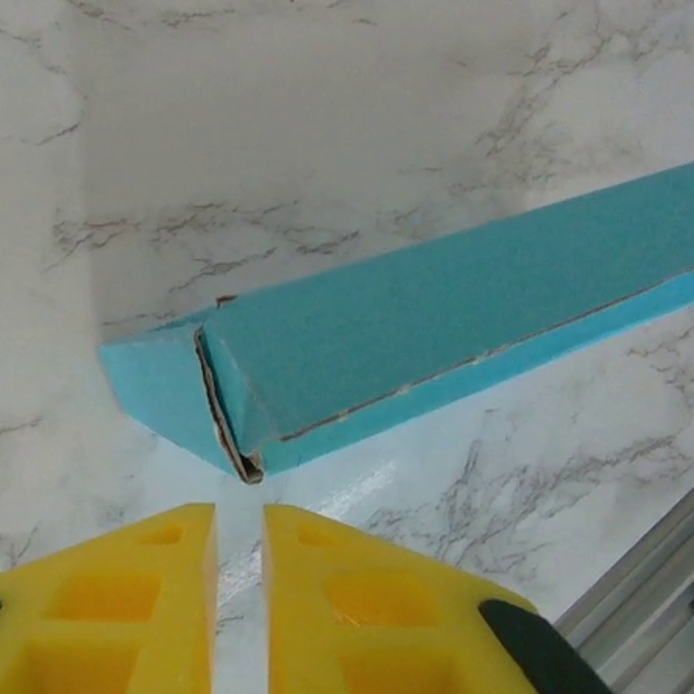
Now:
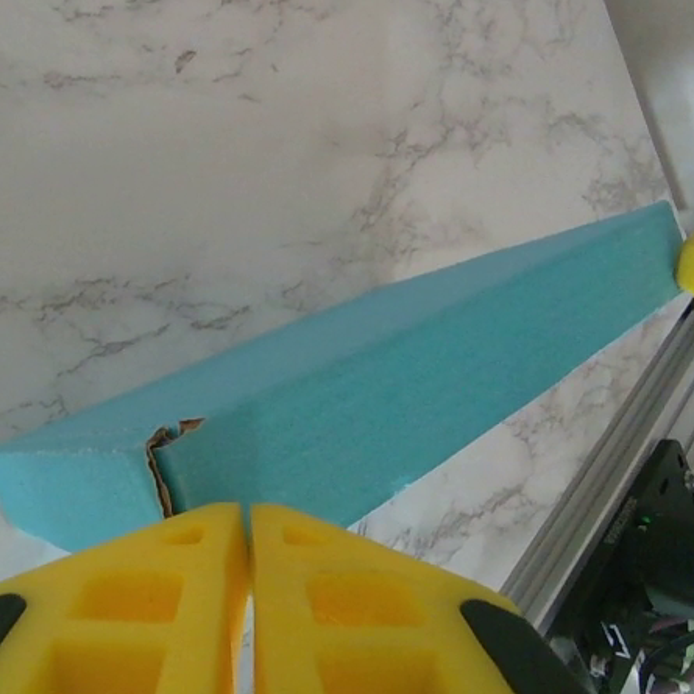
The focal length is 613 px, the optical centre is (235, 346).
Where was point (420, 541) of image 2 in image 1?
[538, 481]
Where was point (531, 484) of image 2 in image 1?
[685, 436]
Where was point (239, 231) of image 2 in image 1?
[350, 157]
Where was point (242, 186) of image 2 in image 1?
[355, 112]
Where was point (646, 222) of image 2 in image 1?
out of view
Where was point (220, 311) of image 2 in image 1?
[328, 236]
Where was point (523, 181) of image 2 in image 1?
out of view
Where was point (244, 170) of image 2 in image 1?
[357, 96]
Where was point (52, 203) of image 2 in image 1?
[168, 134]
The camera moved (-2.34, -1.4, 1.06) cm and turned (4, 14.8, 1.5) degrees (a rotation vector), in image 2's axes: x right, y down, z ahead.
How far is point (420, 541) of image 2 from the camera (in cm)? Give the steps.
In image 1: (538, 481)
Lens distortion: small
With the camera's turn undone = (538, 481) rotated by (-4, -14.8, -1.5) degrees = (367, 507)
Shift in x = 367 − 420 = -53 px
Pixels from centre = 367 − 235 = 132 px
Depth = (focal length × move right − pixels from centre × move ahead) ÷ shift = (613 × (-2.34) − 132 × 1.06) ÷ (-53) = (-1434.42 − 139.92) ÷ (-53) = -1574.34 ÷ (-53) = 29.7 cm
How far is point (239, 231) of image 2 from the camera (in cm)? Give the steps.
In image 1: (350, 157)
Lens distortion: small
With the camera's turn undone = (350, 157) rotated by (-4, -14.8, -1.5) degrees = (185, 205)
Shift in x = 185 − 239 = -54 px
Pixels from centre = 185 − 235 = -50 px
Depth = (focal length × move right − pixels from centre × move ahead) ÷ shift = (613 × (-2.34) − (-50) × 1.06) ÷ (-54) = (-1434.42 − (-53)) ÷ (-54) = -1381.42 ÷ (-54) = 25.6 cm
